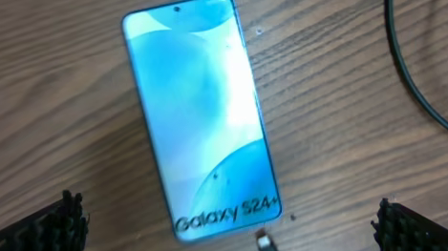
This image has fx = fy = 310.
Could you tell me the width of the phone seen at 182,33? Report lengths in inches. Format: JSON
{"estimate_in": 2.9}
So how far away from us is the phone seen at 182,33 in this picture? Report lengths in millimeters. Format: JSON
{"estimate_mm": 202}
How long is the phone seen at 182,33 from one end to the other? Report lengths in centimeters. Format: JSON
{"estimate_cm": 15.6}
